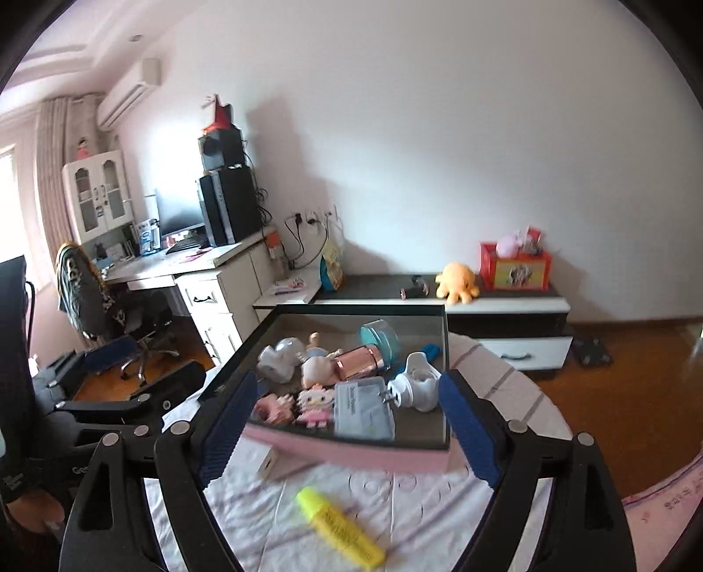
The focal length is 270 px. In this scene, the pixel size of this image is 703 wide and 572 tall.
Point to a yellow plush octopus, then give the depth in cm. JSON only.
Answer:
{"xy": [456, 279], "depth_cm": 106.6}

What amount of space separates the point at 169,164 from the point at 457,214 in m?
1.90

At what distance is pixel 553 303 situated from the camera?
93.4 centimetres

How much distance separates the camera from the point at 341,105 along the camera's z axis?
1.08m

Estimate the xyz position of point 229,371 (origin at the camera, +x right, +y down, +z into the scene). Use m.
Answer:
(-0.160, 0.094, 0.336)

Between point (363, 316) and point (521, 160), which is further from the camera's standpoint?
point (521, 160)

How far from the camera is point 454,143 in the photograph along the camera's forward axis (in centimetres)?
104.8

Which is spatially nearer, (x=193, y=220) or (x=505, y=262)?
(x=505, y=262)

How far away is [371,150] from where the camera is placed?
116.6cm

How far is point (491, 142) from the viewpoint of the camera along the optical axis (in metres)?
0.99

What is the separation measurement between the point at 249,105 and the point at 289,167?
481 millimetres

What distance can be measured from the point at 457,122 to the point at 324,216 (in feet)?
2.79

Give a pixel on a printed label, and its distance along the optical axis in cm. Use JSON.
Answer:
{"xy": [351, 403], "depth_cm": 27.9}

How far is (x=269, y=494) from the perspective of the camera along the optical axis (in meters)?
0.22

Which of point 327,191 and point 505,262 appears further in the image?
point 327,191

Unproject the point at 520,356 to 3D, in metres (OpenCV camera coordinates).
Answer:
(0.792, 0.250, 1.033)

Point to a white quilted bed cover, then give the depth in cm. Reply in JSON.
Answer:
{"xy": [272, 518], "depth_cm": 19.2}

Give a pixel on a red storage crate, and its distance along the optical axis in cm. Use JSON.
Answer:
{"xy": [516, 266], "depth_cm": 103.4}

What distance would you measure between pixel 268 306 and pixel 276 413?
1019mm

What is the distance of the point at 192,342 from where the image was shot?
1.85 metres

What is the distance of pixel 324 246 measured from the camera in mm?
1390
